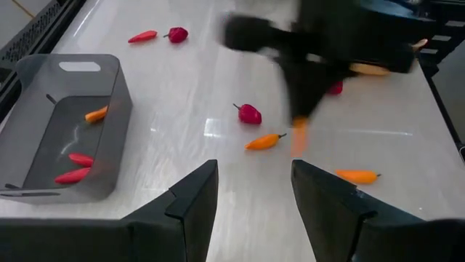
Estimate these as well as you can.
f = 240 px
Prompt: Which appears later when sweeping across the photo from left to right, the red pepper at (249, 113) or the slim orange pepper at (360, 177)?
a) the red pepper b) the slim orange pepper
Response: b

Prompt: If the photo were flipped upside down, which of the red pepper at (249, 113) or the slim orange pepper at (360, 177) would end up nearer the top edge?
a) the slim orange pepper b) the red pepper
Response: a

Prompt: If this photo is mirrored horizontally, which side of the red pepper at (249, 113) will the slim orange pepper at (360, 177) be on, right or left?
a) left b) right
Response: a

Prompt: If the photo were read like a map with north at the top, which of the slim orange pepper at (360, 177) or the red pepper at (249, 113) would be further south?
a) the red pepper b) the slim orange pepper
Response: b

